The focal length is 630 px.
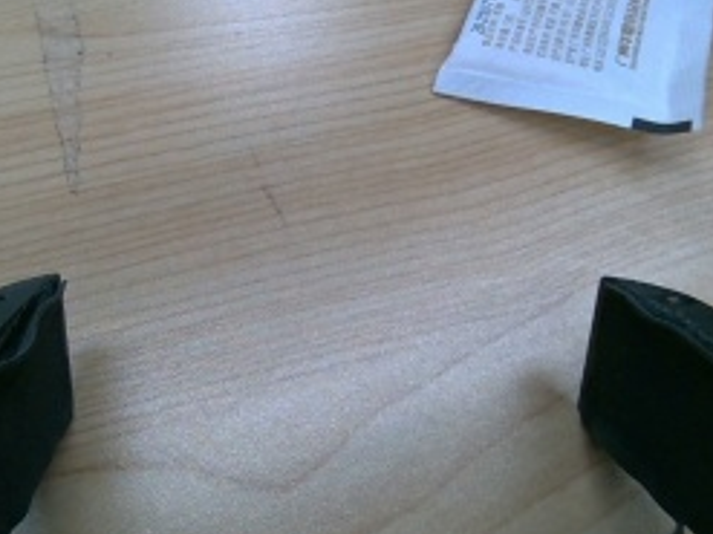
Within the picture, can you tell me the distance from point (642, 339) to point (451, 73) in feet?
0.258

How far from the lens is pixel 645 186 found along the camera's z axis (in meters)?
0.132

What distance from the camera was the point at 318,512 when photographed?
0.310 feet

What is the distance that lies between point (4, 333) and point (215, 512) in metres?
0.042

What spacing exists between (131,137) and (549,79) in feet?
0.285

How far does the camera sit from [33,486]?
0.239ft

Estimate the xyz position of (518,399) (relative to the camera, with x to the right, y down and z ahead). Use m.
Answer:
(0.026, 0.022, 0.107)

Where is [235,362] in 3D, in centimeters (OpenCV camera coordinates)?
(-2.1, 1.6, 10.4)

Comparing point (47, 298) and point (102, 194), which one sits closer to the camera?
point (47, 298)

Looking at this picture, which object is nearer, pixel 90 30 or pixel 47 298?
pixel 47 298

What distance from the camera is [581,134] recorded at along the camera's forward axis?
137 millimetres

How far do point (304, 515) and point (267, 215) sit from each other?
54mm

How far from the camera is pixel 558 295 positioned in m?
0.118

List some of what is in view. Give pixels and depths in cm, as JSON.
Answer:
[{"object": "small white printed sachet", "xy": [587, 27], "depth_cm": 14.3}]

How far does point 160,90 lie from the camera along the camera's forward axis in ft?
0.429

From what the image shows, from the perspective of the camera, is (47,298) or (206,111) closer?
(47,298)

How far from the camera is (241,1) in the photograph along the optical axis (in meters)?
0.146

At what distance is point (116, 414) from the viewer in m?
0.098
